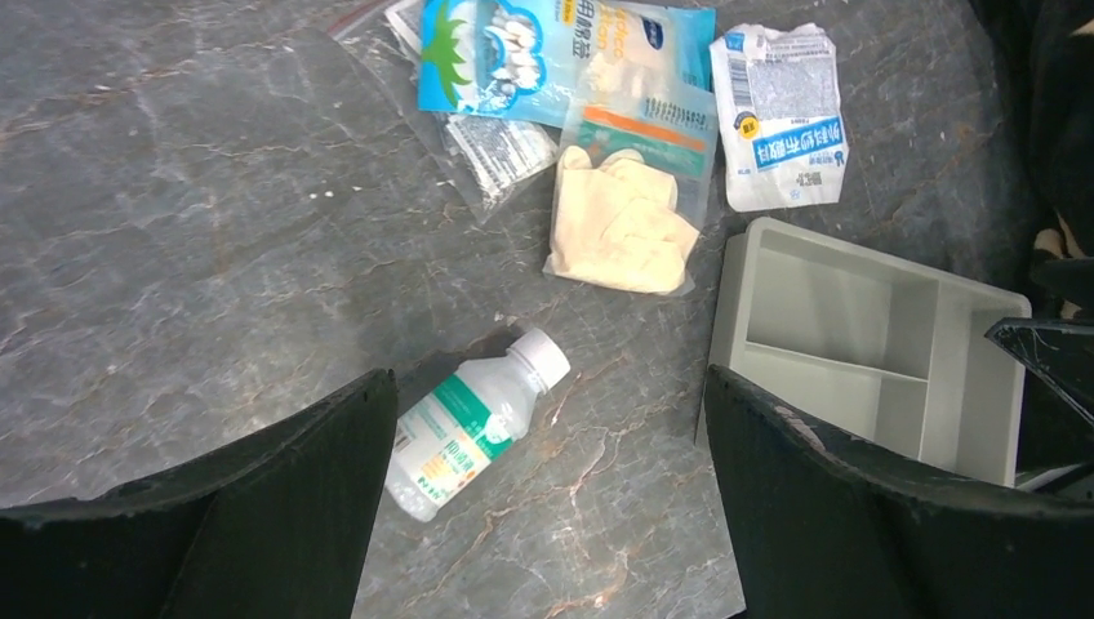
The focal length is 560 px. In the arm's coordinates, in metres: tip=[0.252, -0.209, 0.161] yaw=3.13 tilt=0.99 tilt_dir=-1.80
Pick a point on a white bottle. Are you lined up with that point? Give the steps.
White bottle: at (461, 426)
Where the gripper would land if lowered vertically: (473, 369)
Gap right in the picture: about -0.008 m
Gap up in the picture: about -0.024 m
Picture right, in the arm's axes = (cos(yaw), sin(yaw)) = (cos(3.13), sin(3.13)) = (-1.000, 0.012)
Picture up, in the arm's axes = (-sin(yaw), cos(yaw)) = (-0.012, -1.000)
Move = gap right * picture right + gap up * picture up = -0.008 * (-1.000, 0.012) + (-0.024) * (-0.012, -1.000) = (0.008, 0.024) m
New position = tip + move = (0.252, -0.209) + (0.008, 0.024) = (0.260, -0.185) m
Distance to move = sqrt(0.008^2 + 0.024^2) = 0.025 m
Lined up (within 0.02 m)? 0.025 >= 0.02, so no
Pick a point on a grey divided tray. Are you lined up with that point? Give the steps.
Grey divided tray: at (849, 328)
Where the gripper would land if lowered vertically: (473, 369)
Gap right in the picture: about 0.258 m
Gap up in the picture: about 0.021 m
Picture right, in the arm's axes = (cos(yaw), sin(yaw)) = (cos(3.13), sin(3.13)) = (-1.000, 0.012)
Picture up, in the arm's axes = (-sin(yaw), cos(yaw)) = (-0.012, -1.000)
Move = gap right * picture right + gap up * picture up = 0.258 * (-1.000, 0.012) + 0.021 * (-0.012, -1.000) = (-0.258, -0.018) m
New position = tip + move = (0.252, -0.209) + (-0.258, -0.018) = (-0.006, -0.227) m
Distance to move = sqrt((-0.258)^2 + (-0.018)^2) = 0.259 m
Lined up (within 0.02 m)? 0.259 >= 0.02, so no
